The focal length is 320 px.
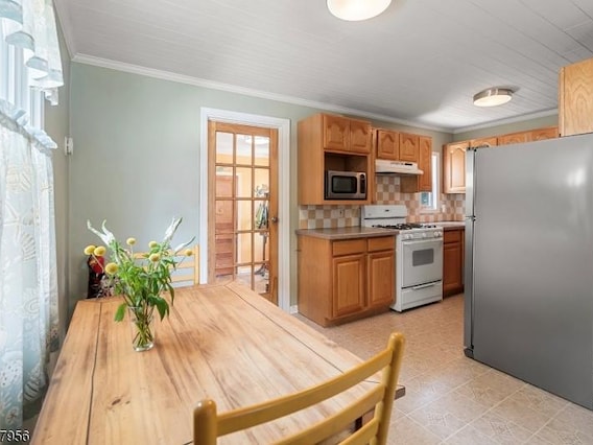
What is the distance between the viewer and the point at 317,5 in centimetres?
188

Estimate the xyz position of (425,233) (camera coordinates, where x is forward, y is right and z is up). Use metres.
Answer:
(3.73, 1.54, -0.13)

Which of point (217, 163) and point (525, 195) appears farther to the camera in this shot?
point (217, 163)

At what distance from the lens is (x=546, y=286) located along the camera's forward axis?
6.59 ft

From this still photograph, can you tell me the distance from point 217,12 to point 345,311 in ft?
8.88

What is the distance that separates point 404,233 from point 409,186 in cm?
119

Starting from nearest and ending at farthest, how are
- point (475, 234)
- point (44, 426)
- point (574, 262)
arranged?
1. point (44, 426)
2. point (574, 262)
3. point (475, 234)

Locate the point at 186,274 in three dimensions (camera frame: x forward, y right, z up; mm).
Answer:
(2921, -998, -470)

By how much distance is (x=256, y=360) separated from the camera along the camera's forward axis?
3.29ft

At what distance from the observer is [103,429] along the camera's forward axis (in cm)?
70

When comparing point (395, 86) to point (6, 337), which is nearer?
point (6, 337)

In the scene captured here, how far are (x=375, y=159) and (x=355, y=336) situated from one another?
210cm

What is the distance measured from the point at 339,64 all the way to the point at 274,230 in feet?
5.77

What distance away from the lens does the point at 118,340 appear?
3.88ft

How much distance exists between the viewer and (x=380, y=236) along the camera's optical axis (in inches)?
136

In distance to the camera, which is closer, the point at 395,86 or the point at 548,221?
the point at 548,221

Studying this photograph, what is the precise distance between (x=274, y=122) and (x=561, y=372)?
3.15 metres

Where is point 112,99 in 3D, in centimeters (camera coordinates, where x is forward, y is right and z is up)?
(268, -153, 102)

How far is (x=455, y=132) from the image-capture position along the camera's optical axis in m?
5.07

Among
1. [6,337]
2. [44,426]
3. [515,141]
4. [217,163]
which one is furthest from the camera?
[515,141]

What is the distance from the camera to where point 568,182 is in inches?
74.8

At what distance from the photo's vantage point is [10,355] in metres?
0.99

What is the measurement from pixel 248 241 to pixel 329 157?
142 cm
